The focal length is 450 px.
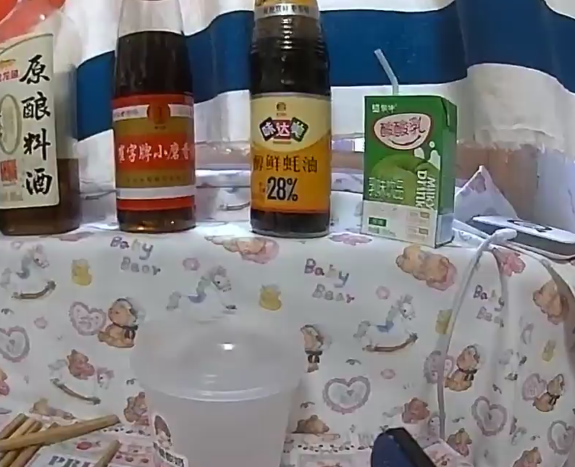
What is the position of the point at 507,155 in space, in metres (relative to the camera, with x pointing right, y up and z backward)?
(0.232, 0.087, -0.419)

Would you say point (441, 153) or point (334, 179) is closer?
point (441, 153)

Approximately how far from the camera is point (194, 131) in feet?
1.071

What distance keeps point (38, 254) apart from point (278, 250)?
0.170m

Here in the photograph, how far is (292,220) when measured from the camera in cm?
30.7

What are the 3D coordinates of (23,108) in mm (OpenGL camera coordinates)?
(-195, 105, -289)

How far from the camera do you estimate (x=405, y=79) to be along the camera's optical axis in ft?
1.136

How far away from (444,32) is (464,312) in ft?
0.729

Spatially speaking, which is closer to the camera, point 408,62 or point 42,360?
point 42,360

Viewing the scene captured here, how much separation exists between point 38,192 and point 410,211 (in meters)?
0.279

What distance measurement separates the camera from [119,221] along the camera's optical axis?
32.2 cm

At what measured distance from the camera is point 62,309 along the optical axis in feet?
0.945

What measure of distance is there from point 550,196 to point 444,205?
161mm

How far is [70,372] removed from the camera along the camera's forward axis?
0.296 metres

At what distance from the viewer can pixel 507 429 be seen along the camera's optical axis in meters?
0.301

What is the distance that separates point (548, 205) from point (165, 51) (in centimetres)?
36.0

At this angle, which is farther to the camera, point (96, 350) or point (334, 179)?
point (334, 179)

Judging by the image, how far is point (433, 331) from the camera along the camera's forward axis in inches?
12.17

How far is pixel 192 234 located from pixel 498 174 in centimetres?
31.7

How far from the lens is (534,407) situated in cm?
33.0

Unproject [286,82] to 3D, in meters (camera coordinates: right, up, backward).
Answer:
(0.003, 0.103, -0.292)
